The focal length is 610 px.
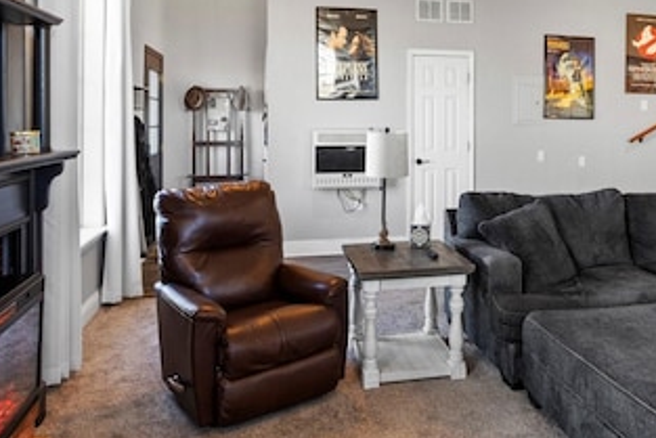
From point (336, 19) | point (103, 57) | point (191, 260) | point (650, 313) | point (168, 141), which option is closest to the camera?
point (650, 313)

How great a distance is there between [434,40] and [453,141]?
103 centimetres

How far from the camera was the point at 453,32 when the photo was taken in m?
5.80

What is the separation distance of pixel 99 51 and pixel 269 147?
6.14 ft

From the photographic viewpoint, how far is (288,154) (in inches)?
229

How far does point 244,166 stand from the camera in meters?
7.55

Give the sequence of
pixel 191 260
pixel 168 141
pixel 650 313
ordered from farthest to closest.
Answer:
1. pixel 168 141
2. pixel 191 260
3. pixel 650 313

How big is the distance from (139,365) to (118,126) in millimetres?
1729

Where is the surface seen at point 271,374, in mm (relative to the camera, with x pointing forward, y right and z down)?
(2767, -219, 640)

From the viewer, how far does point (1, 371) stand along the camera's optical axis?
7.68ft

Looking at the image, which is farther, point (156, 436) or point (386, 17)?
point (386, 17)

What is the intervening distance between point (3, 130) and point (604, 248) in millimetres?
3058

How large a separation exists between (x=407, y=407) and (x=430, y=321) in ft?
2.79

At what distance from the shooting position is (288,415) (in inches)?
113

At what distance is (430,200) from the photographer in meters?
6.05

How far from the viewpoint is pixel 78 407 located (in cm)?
307

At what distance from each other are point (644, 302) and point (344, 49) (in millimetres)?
3698

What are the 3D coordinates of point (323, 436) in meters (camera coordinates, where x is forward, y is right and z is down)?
(2.67, 0.00, 0.87)

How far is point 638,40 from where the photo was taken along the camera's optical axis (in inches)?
236

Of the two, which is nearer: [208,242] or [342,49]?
[208,242]

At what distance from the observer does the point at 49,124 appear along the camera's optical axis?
111 inches

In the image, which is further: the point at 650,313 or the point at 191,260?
the point at 191,260

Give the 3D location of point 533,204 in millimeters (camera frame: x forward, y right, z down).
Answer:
(3408, 1193, -88)
